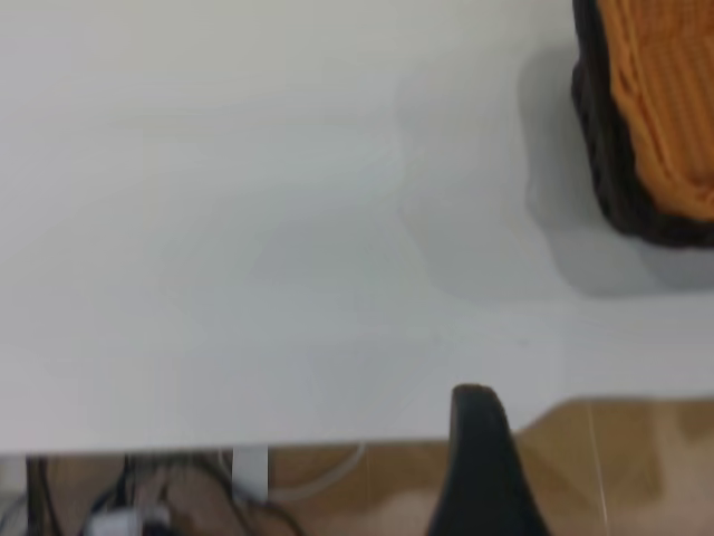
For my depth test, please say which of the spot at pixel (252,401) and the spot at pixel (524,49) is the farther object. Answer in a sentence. The spot at pixel (524,49) is more distant.
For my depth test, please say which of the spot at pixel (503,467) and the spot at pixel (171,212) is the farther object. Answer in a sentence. The spot at pixel (171,212) is more distant.
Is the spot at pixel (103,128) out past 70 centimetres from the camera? no
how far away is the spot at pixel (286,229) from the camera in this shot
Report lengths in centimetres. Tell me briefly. Depth: 48.2 centimetres.
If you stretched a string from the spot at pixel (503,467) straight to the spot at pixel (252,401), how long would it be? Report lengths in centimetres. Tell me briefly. Around 35.7 centimetres.
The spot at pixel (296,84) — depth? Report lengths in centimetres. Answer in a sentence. The spot at pixel (296,84) sits about 52.6 centimetres away.
